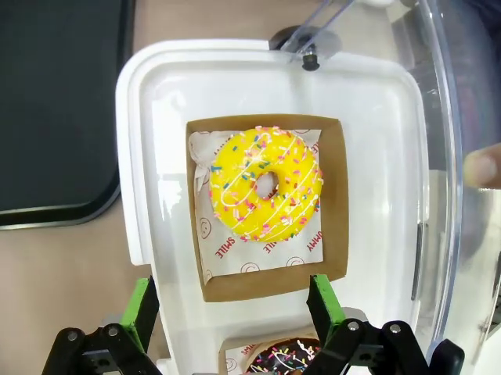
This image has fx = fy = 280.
Operator: How broad is the donut at (254, 152)? I need it in centimetres. Tell me briefly.
Robot: Around 8.7 cm across.
Operator: Estimate the distance from the camera to the shallow brown cardboard holder at (239, 287). I need it in centimetres. Tell me briefly.
Robot: Depth: 23.0 cm.
Operator: how far away is the donut at (254, 152) from the camera in this shot
I need it in centimetres. Answer in a sentence.
Robot: The donut at (254, 152) sits about 20.4 cm away.
